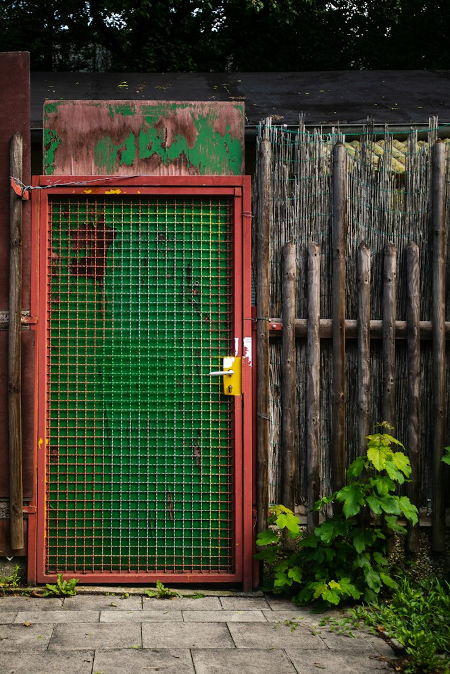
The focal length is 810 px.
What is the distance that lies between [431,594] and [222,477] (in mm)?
1461

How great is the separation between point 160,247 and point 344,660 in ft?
9.04

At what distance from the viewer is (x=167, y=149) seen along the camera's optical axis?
211 inches

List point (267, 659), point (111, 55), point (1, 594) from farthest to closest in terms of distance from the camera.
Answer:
point (111, 55), point (1, 594), point (267, 659)

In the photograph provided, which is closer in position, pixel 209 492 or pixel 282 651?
pixel 282 651

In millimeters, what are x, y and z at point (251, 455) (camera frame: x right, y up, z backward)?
(169, -773, -5285)

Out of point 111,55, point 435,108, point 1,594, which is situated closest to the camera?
point 1,594

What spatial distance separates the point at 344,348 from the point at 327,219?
2.83 feet

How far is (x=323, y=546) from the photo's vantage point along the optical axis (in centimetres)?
503

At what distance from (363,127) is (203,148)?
2.31m

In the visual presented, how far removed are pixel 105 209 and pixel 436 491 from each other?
112 inches

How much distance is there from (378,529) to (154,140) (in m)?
2.89

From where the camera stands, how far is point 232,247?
5.37 metres

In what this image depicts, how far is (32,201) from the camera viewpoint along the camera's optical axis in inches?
207

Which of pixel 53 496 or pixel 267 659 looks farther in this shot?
pixel 53 496

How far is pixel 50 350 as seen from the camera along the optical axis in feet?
17.4

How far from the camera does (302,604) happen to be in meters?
4.99

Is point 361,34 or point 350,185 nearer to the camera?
point 350,185

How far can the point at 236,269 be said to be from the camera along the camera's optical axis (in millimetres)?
5334

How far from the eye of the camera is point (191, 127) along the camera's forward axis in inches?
212

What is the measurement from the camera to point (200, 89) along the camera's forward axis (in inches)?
363

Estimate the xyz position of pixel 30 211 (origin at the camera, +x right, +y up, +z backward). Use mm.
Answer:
(-1268, 823, -5253)

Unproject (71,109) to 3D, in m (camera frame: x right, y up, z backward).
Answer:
(-1.01, 1.50, -5.33)
